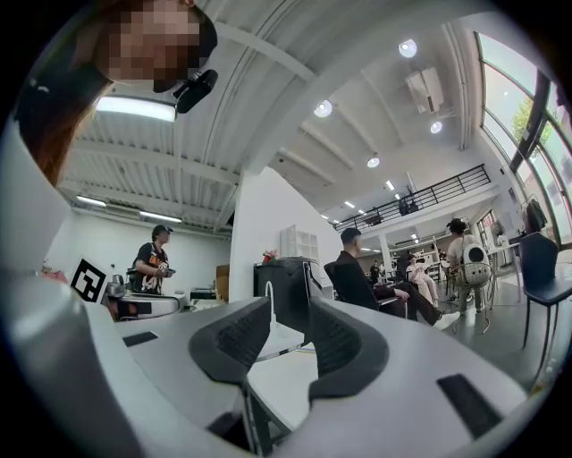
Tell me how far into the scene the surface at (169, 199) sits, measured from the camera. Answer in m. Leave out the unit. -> 2.80
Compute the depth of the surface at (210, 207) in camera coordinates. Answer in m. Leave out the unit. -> 3.38
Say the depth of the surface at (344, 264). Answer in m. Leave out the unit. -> 0.96
